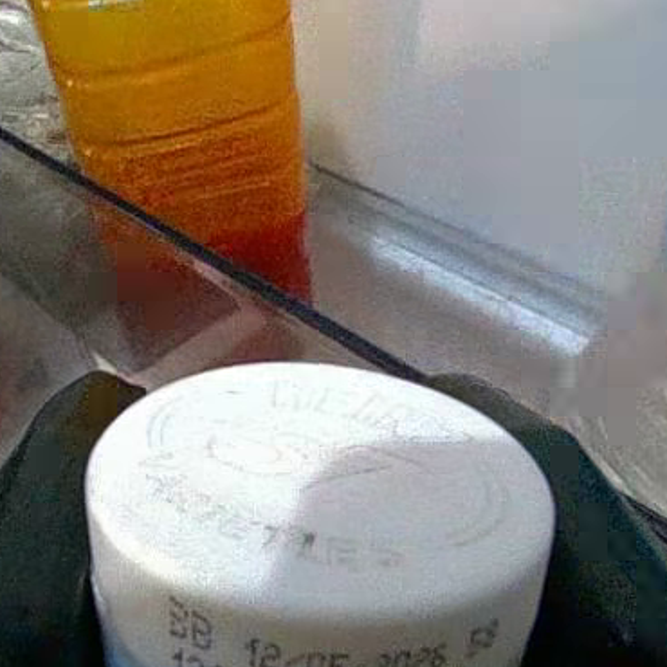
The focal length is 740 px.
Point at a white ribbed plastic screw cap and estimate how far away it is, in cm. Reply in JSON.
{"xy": [323, 538], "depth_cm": 5.6}
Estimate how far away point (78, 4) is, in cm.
16.5
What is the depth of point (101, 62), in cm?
17.5
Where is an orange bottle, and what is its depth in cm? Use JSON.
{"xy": [166, 24], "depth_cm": 17.0}
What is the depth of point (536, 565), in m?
0.056
